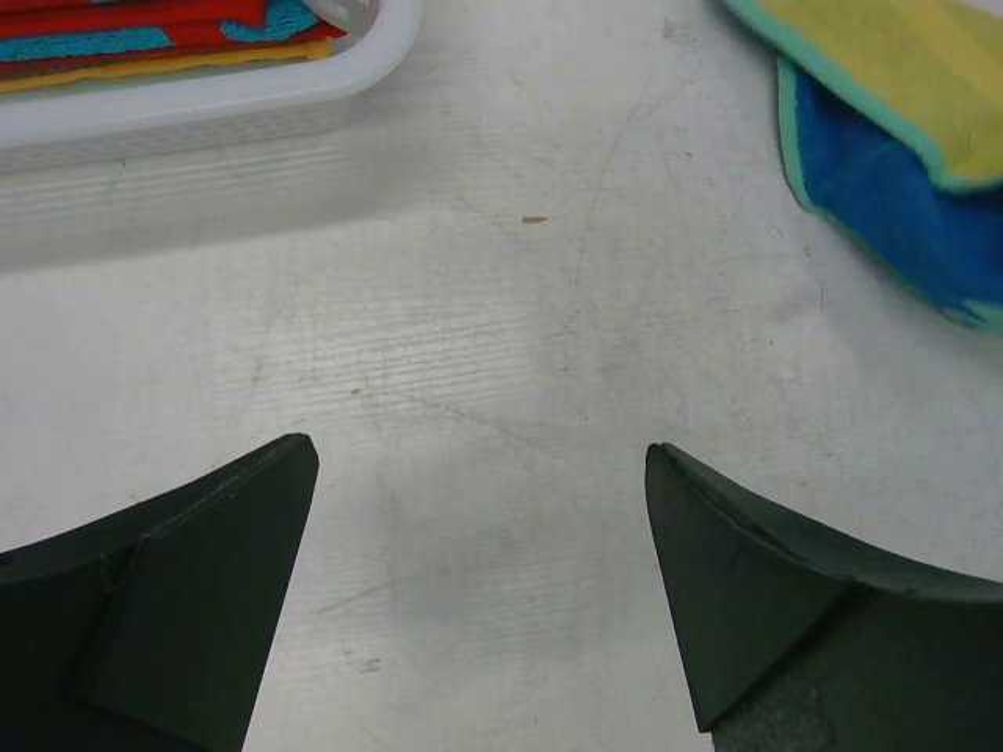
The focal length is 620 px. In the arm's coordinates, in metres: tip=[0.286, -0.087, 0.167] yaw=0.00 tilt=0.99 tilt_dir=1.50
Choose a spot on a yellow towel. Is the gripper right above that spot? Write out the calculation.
Yellow towel: at (917, 63)
Going straight down, the gripper lands at: (460, 449)
Gap right in the picture: about 0.214 m
Gap up in the picture: about 0.184 m
Picture right, in the arm's axes = (cos(yaw), sin(yaw)) = (cos(0.00), sin(0.00)) = (1.000, 0.000)
Picture up, in the arm's axes = (-sin(yaw), cos(yaw)) = (0.000, 1.000)
Move = gap right * picture right + gap up * picture up = 0.214 * (1.000, 0.000) + 0.184 * (0.000, 1.000) = (0.214, 0.184) m
New position = tip + move = (0.286, -0.087) + (0.214, 0.184) = (0.500, 0.097) m
Distance to move = sqrt(0.214^2 + 0.184^2) = 0.282 m
Lined up (within 0.02 m)? 0.282 >= 0.02, so no
